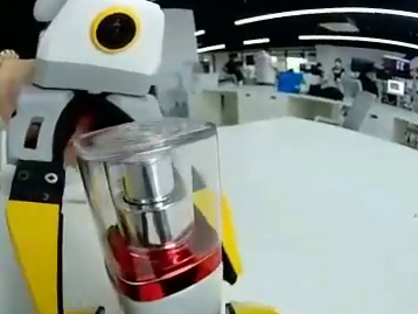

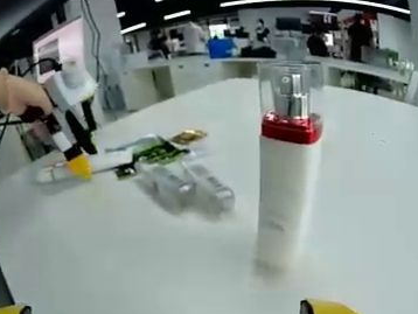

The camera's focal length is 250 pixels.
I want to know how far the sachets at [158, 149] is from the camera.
Approx. 46.1 cm
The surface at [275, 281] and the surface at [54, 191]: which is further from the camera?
The surface at [54, 191]
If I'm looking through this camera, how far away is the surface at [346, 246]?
Approx. 21.2 cm
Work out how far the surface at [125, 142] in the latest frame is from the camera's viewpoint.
Approx. 53.8 cm
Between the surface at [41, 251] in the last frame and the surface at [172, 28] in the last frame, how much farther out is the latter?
Approx. 500.7 cm
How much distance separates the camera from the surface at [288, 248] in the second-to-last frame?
Approx. 26.1 cm
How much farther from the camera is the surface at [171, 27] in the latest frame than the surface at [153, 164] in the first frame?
526.7 cm
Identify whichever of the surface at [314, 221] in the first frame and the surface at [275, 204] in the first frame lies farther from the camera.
The surface at [275, 204] in the first frame
